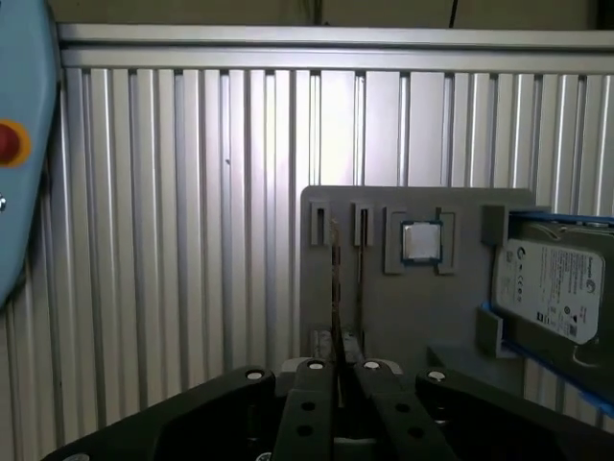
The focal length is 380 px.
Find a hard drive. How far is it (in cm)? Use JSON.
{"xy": [553, 278], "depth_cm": 25.6}
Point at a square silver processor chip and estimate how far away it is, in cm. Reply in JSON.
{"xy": [420, 235], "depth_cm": 32.1}
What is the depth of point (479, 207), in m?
0.330
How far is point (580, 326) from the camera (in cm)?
23.2
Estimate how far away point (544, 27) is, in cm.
34.5
